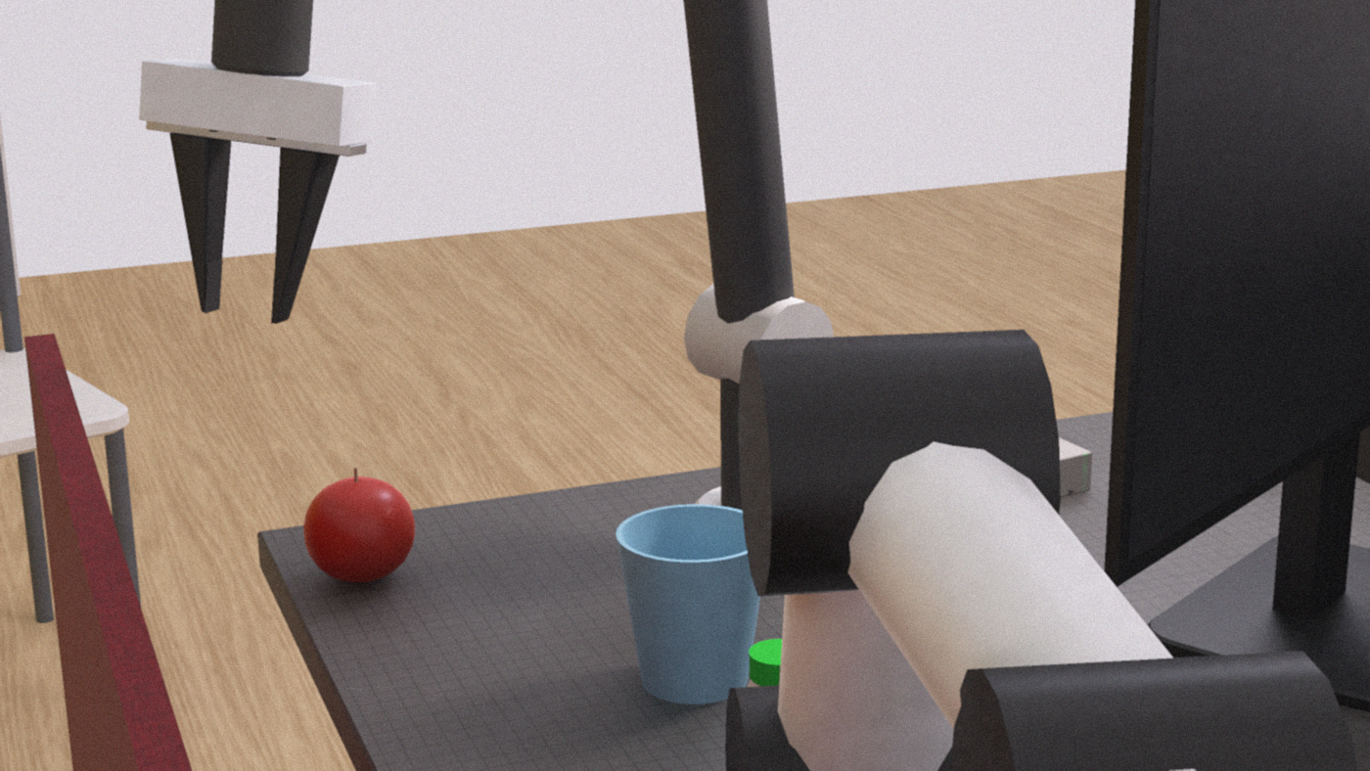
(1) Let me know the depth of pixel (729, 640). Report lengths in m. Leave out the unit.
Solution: 1.23
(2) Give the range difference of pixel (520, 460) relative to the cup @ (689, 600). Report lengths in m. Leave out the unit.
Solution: 2.92
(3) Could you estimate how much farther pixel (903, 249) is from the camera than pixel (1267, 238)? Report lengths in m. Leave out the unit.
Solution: 4.55
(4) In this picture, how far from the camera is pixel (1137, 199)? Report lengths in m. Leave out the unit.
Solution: 1.02
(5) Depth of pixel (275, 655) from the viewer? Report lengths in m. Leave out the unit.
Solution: 3.30
